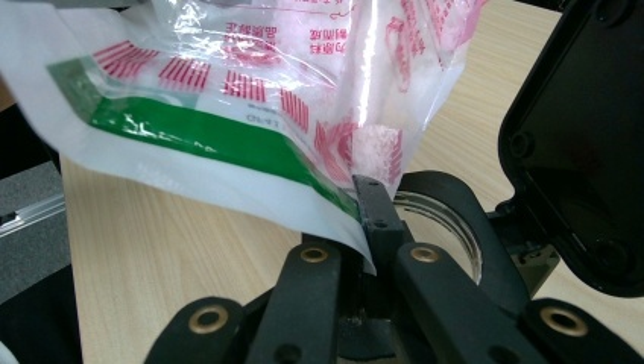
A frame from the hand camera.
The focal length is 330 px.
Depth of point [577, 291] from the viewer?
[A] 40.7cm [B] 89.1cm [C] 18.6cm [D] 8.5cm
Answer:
C
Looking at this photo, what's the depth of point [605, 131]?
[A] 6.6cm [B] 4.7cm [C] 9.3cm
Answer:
C
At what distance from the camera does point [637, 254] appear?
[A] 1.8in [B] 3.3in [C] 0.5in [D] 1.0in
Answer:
B
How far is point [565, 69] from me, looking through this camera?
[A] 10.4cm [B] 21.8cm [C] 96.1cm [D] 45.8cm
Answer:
A
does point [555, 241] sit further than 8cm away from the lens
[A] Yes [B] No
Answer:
A
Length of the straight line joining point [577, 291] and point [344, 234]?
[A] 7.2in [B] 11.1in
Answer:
A
